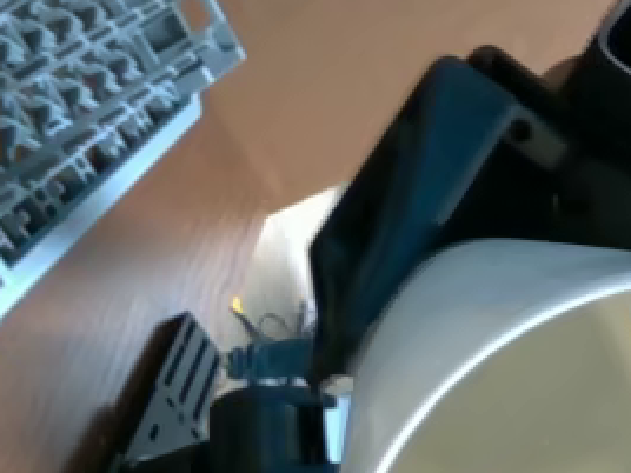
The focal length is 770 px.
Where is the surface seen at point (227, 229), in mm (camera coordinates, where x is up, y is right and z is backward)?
(7, -96, -844)

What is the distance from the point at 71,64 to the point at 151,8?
0.15m

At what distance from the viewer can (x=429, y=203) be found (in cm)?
15.0

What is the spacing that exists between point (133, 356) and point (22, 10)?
0.29m

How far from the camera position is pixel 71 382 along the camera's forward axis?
0.53 metres

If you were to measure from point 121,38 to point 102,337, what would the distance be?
0.28m

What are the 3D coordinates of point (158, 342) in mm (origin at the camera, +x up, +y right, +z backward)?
(-90, -132, -646)

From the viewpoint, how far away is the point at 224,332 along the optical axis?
755mm

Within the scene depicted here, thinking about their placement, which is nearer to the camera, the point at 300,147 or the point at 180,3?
the point at 180,3

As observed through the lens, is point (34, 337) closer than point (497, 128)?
No

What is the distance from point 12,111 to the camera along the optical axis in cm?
55.4

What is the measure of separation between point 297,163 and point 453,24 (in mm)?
254

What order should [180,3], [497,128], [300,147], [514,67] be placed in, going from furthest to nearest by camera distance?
[300,147]
[180,3]
[514,67]
[497,128]

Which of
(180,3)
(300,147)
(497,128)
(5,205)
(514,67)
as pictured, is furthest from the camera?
(300,147)

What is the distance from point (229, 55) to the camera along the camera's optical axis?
2.660ft

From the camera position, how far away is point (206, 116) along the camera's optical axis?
916 millimetres

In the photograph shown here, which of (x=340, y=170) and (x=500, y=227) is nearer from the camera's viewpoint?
(x=500, y=227)

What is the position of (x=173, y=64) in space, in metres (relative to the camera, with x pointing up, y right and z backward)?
(0.164, -0.136, -0.743)

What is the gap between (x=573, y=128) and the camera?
0.615 ft

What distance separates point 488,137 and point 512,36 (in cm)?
73.9

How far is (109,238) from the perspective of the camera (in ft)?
2.11

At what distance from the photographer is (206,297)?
2.456 feet

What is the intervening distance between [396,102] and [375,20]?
99 millimetres
